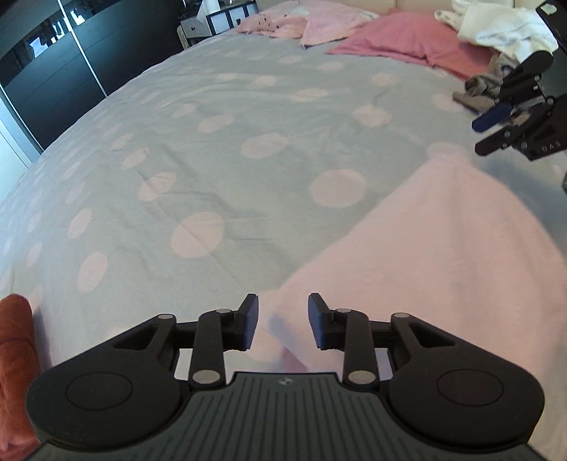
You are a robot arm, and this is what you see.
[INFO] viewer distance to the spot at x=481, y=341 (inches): 6.3
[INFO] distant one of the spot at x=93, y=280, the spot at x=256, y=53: spot at x=256, y=53
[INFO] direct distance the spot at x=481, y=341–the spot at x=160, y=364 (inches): 8.8
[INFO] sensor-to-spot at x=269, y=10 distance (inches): 35.9
